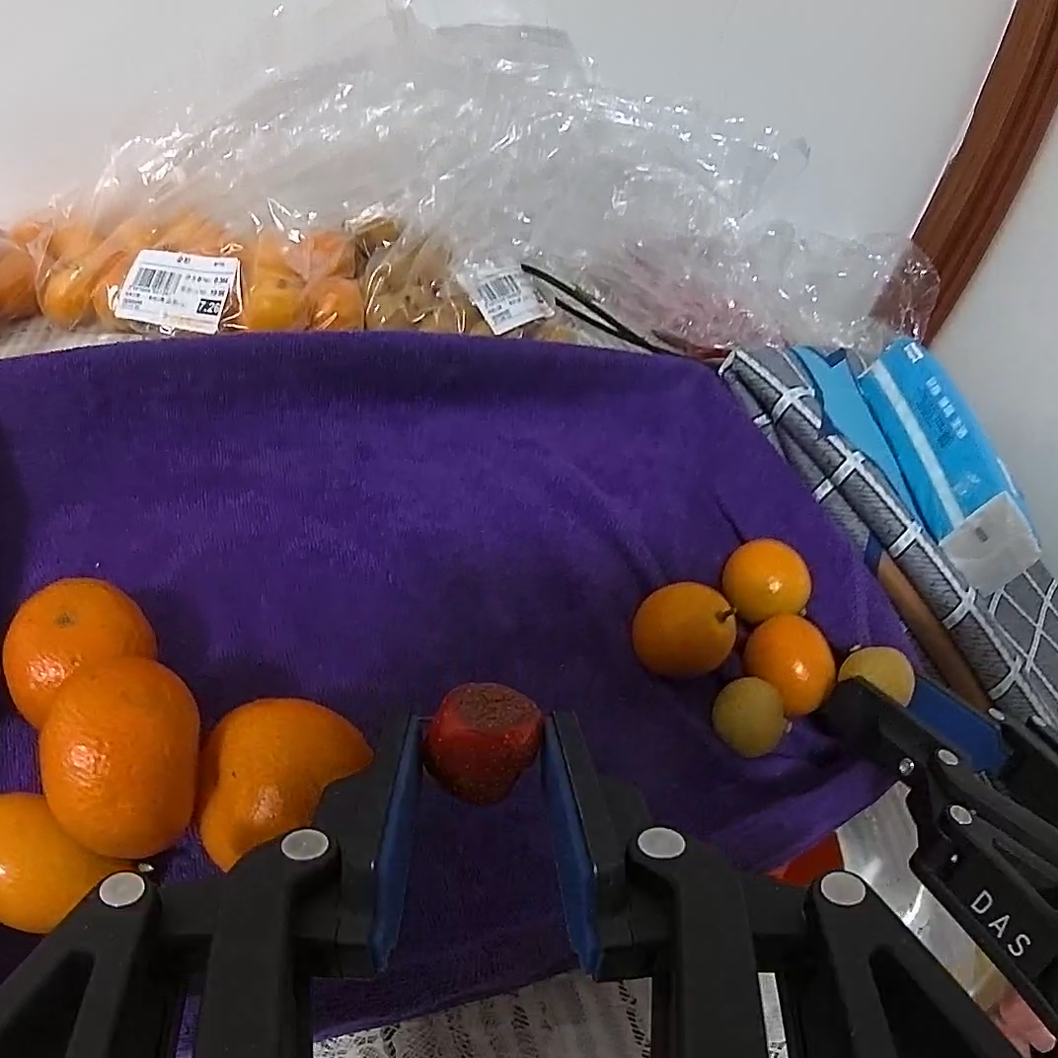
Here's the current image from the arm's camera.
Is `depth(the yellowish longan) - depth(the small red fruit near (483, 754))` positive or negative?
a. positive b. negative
a

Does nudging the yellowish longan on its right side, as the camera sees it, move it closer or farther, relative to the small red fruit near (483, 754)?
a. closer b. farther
a

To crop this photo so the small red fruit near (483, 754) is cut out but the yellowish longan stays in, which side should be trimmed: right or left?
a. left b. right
a

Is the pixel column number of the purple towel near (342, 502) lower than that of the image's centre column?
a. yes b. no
a

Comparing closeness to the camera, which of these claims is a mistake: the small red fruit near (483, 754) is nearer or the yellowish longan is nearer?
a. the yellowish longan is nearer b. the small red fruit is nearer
a

